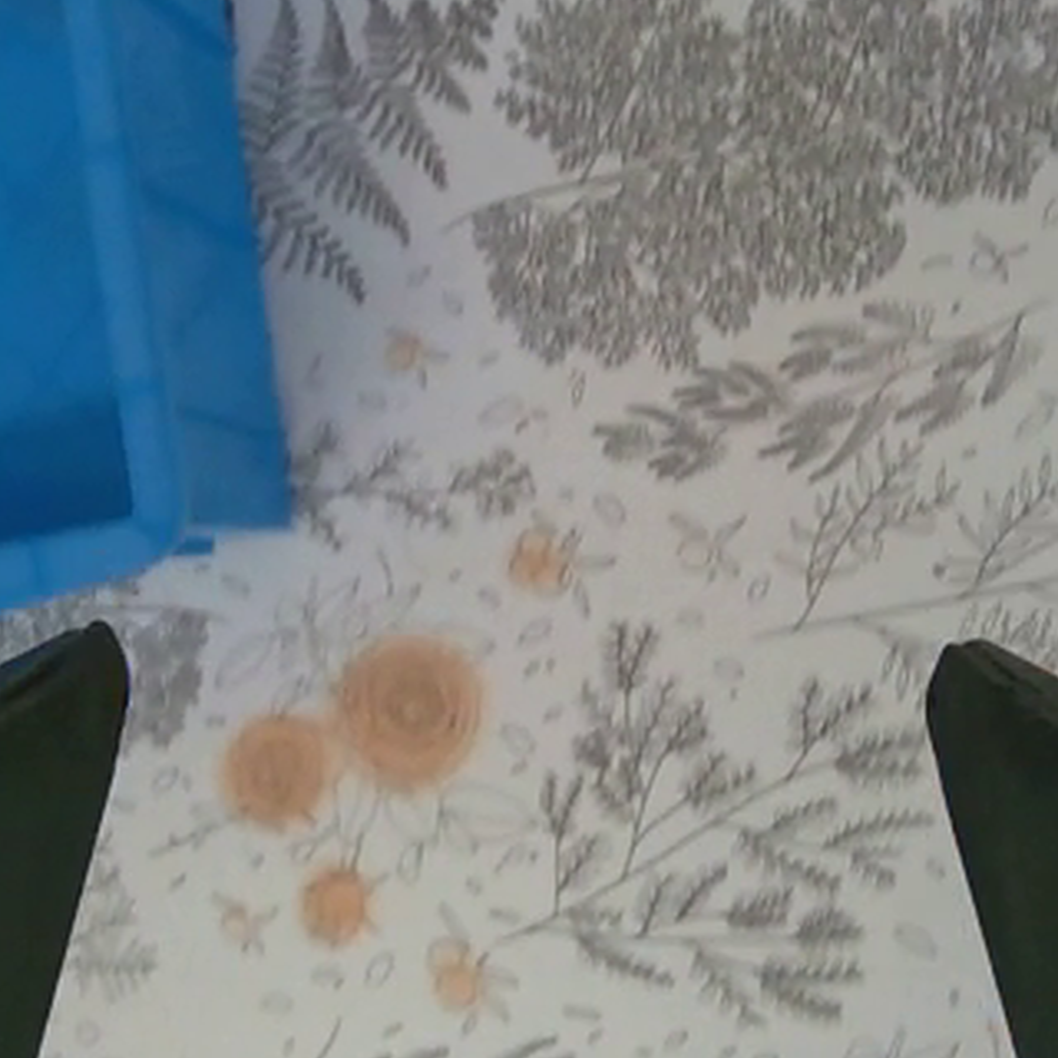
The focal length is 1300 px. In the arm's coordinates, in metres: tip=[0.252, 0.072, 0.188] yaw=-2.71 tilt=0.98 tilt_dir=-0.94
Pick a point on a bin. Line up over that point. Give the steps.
Bin: at (183, 140)
Going straight down, the gripper lands at: (734, 637)
Error right in the image: about -0.127 m
Error up in the image: about 0.120 m
Image right, in the arm's axes = (cos(yaw), sin(yaw)) = (cos(-2.71), sin(-2.71)) = (-0.908, -0.418)
Image up, in the arm's axes = (-sin(yaw), cos(yaw)) = (0.418, -0.908)
Move = error right * image right + error up * image up = -0.127 * (-0.908, -0.418) + 0.120 * (0.418, -0.908) = (0.165, -0.056) m
Goal = tip + move = (0.252, 0.072) + (0.165, -0.056) = (0.417, 0.016) m
Distance to move = sqrt(0.165^2 + (-0.056)^2) = 0.174 m
Lined up before moving (within 0.02 m)? 0.174 >= 0.02, so no
